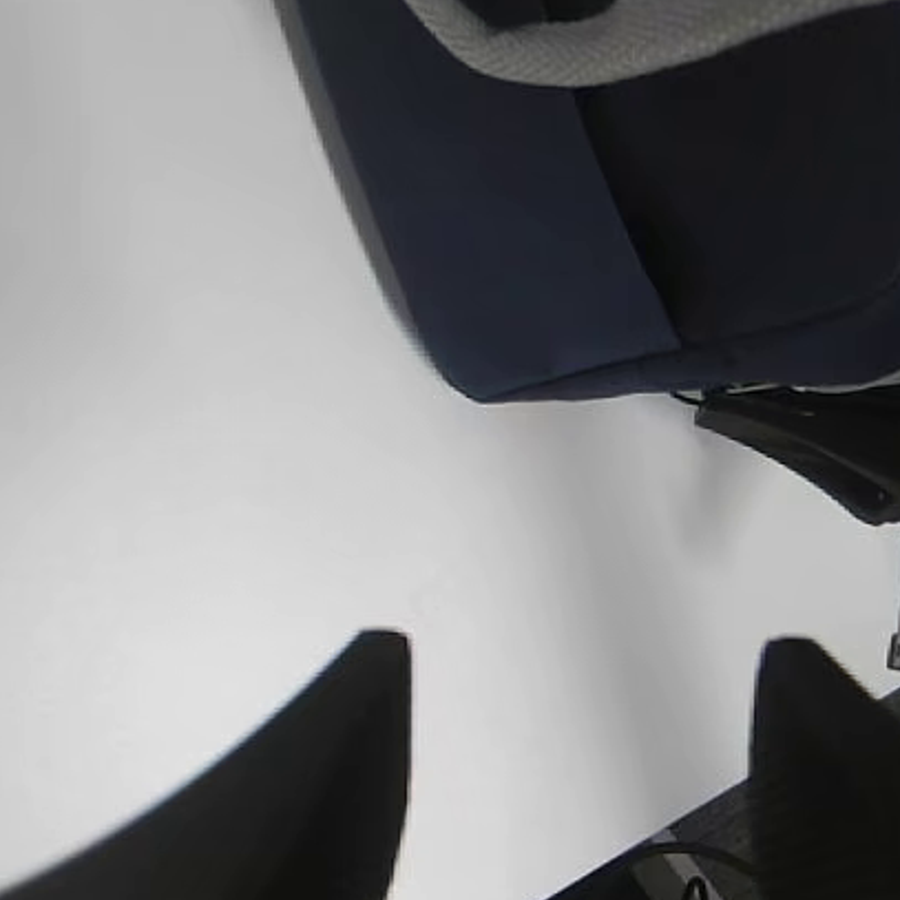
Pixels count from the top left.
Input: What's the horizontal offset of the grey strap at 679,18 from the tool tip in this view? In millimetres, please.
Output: 16mm right, approximately.
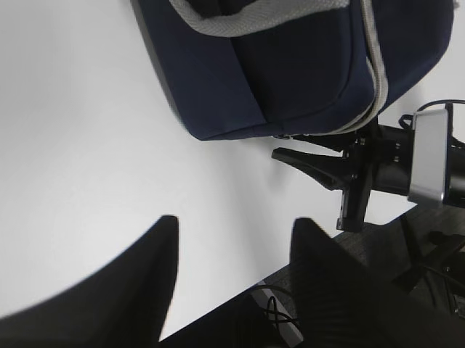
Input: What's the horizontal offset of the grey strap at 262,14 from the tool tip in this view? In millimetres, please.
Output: 13mm right, approximately.
